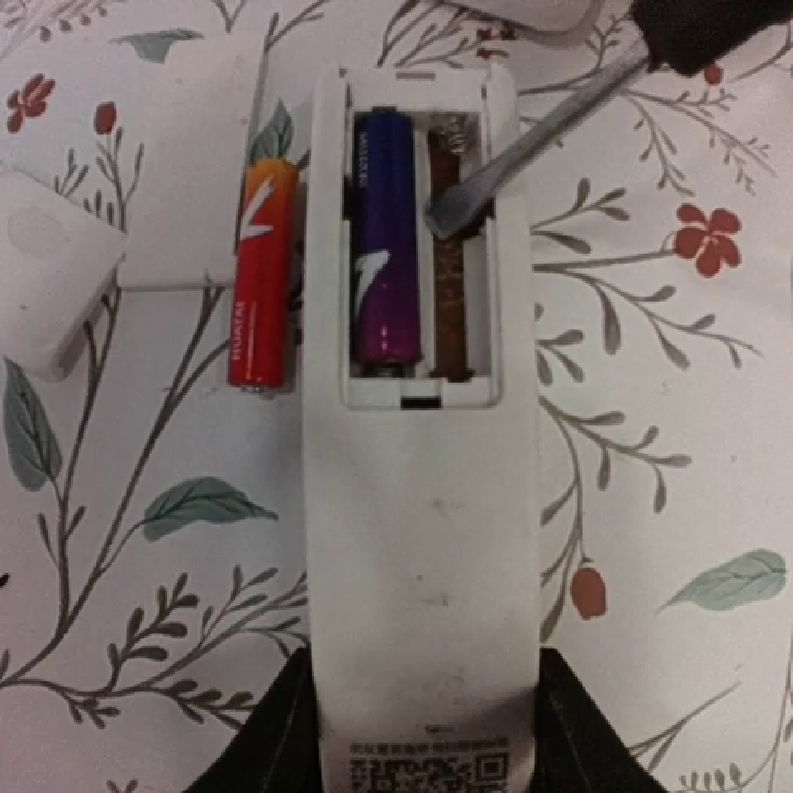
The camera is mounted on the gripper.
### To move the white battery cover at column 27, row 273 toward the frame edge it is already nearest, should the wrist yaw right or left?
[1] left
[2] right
[2] right

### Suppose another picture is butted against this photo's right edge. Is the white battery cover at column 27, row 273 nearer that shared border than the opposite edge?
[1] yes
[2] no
[2] no

